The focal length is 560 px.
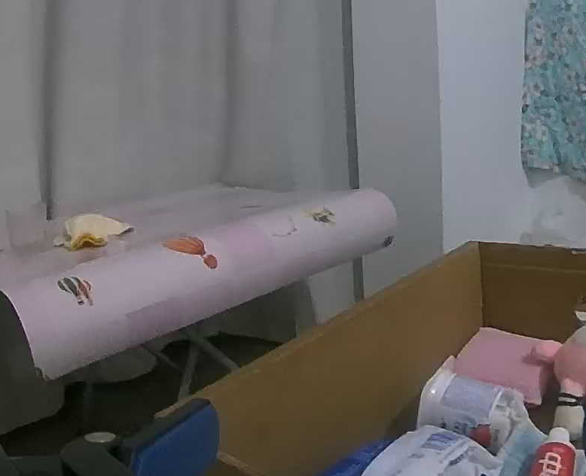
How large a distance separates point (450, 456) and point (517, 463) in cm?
6.2

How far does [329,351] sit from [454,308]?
0.553ft

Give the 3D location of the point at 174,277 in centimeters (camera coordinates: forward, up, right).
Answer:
(76.8, -5.3, -16.7)

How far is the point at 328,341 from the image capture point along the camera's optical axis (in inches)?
14.13

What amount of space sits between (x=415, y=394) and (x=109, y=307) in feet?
1.436

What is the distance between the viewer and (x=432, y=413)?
1.189 feet

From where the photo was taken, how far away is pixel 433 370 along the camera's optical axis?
0.449 m

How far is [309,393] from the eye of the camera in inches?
13.53

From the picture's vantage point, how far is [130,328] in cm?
72.1

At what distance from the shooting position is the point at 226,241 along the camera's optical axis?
0.849 meters

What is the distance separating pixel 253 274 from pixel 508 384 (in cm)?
51.7

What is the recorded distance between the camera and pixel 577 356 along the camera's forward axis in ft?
1.181

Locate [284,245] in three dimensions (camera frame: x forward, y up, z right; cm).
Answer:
(91.1, -1.1, -1.4)

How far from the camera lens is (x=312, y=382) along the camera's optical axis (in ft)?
1.134

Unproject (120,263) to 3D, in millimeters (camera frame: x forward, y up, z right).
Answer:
(745, -32, -239)

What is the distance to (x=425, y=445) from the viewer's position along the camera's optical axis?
0.297 m

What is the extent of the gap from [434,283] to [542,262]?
4.10 inches
